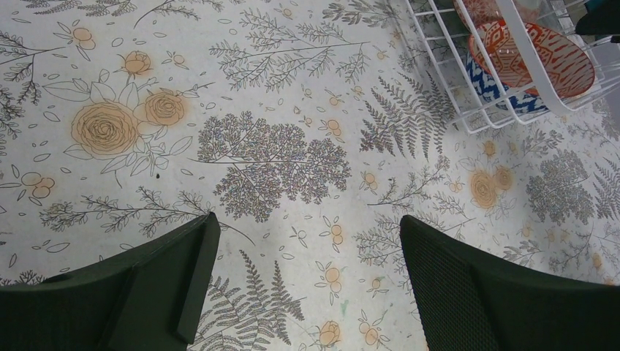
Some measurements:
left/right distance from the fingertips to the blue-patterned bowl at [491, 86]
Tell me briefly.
I'd say 17.9 cm to the right.
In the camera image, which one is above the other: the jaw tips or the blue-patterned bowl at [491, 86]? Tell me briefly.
The blue-patterned bowl at [491, 86] appears above the jaw tips in the camera image.
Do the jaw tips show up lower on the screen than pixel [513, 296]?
No.
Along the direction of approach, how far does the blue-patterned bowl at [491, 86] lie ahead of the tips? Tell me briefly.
18.5 cm or so.
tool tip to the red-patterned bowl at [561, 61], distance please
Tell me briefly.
Distance is 33.4 cm.
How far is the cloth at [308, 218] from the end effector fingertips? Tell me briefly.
11.0 cm in a straight line.
